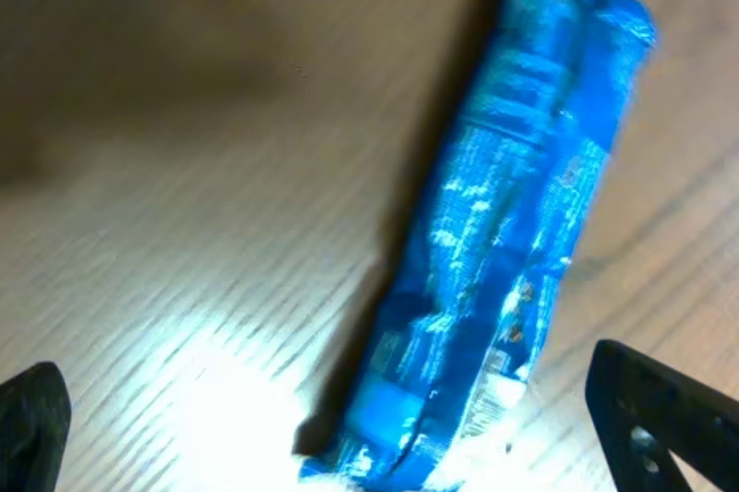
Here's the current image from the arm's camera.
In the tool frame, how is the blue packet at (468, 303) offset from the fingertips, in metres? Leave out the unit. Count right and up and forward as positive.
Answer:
0.049, -0.025, 0.066
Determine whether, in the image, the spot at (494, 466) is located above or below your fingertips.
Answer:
below
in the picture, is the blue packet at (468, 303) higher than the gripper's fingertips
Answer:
yes
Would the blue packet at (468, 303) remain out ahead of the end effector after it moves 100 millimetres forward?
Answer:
no
